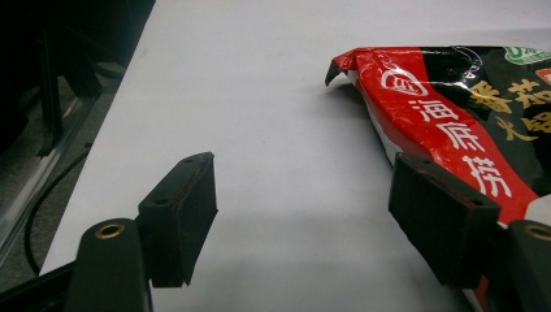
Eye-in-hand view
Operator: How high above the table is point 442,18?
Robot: 0.0 cm
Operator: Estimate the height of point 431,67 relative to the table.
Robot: 2.9 cm
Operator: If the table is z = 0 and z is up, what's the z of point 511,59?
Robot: 2.9 cm
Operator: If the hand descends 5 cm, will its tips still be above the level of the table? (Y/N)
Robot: N
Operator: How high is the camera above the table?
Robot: 11.9 cm
